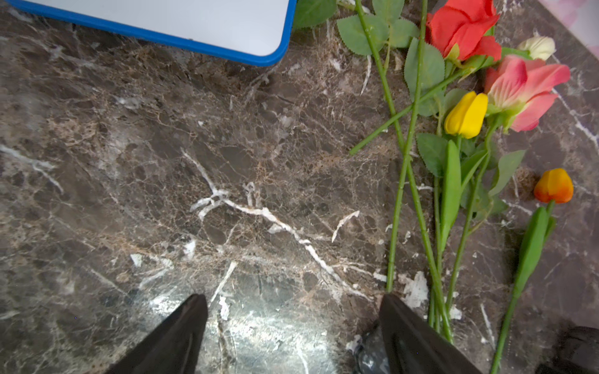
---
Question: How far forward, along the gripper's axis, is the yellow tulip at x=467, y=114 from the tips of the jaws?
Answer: 16.7 cm along the approach axis.

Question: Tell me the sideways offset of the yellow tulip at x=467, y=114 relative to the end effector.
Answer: 18.5 cm to the right to line up with the yellow tulip at x=467, y=114.

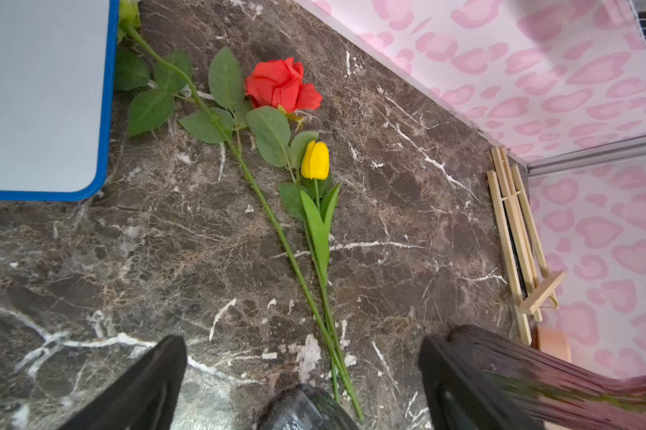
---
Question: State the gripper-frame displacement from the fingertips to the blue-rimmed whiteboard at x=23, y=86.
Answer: Should be 20.1 cm to the left, 7.6 cm up and 13.8 cm forward.

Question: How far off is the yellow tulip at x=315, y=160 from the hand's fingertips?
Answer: Around 23.2 cm, I'd say.

